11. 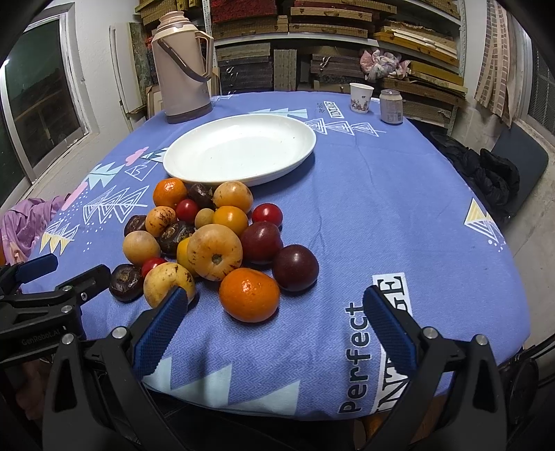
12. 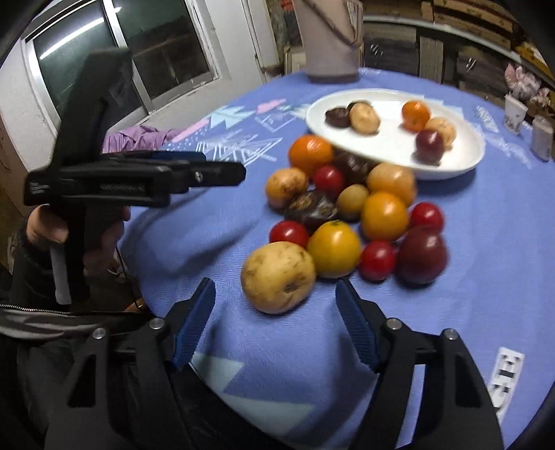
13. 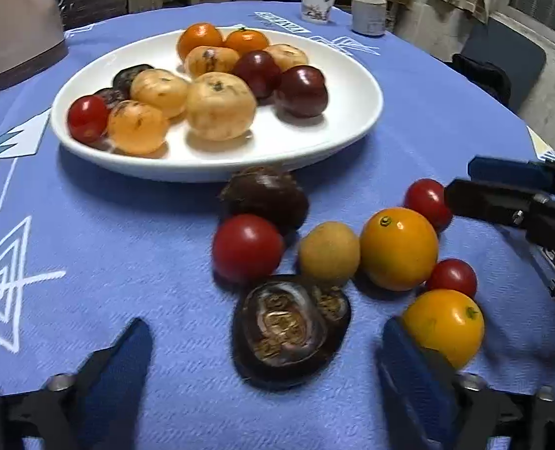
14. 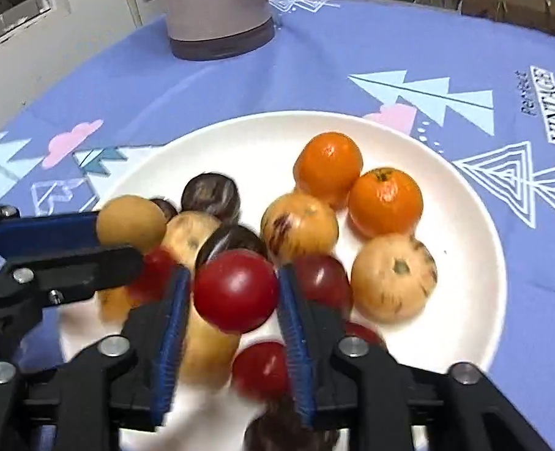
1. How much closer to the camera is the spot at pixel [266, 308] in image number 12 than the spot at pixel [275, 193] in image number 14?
14.7 cm.
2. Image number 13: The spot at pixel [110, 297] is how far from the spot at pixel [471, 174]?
Approximately 22.1 cm.
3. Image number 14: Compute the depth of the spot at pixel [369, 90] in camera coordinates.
Approximately 36.8 cm.
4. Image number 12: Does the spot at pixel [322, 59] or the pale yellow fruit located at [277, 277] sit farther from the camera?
The spot at pixel [322, 59].
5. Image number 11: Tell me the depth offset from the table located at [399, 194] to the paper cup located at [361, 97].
Approximately 22.3 cm.
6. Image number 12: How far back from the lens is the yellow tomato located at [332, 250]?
Approximately 12.9 cm.
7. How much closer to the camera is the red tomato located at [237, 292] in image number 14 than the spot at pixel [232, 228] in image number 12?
9.4 cm.
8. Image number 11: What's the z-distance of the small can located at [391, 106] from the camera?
Approximately 42.7 cm.
